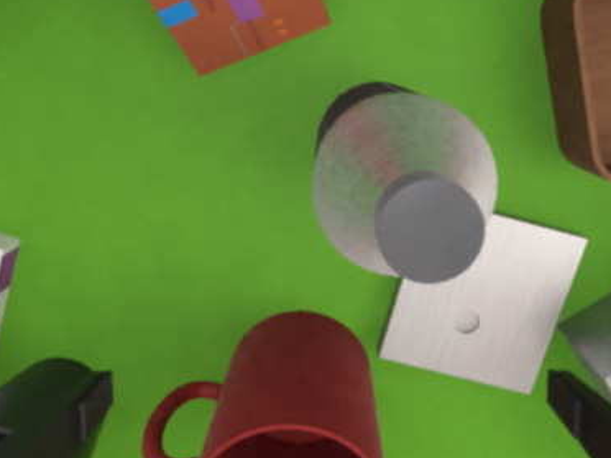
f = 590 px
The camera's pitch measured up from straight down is 17 deg.
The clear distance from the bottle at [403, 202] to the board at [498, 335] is 0.3 inches.
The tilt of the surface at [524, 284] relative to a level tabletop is 0 deg.
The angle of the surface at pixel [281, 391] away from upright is 0 deg.
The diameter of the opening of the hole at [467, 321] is 0.6 inches.
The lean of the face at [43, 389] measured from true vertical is 8 deg.
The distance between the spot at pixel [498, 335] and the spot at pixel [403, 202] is 8.9 inches.
